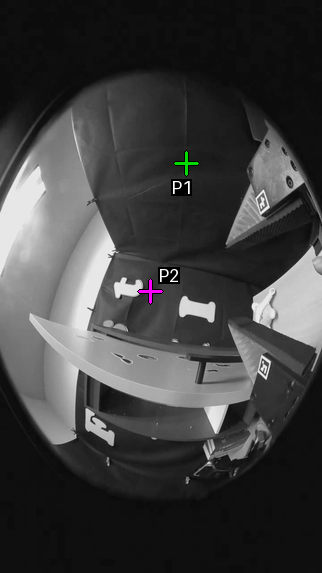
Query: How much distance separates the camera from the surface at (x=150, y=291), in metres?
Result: Depth: 1.148 metres.
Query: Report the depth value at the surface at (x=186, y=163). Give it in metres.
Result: Its depth is about 0.529 metres.
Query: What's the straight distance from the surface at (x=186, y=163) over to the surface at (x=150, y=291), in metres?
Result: approx 0.944 metres
